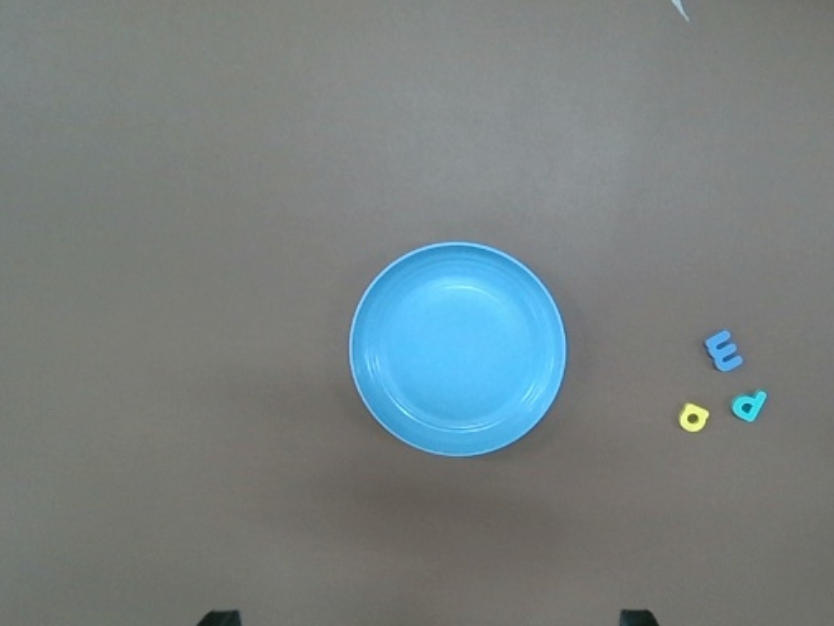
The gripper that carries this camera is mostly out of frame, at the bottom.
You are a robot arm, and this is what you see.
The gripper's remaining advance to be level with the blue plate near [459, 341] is 44.2 cm.
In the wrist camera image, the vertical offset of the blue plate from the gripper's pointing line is 6.2 cm up.
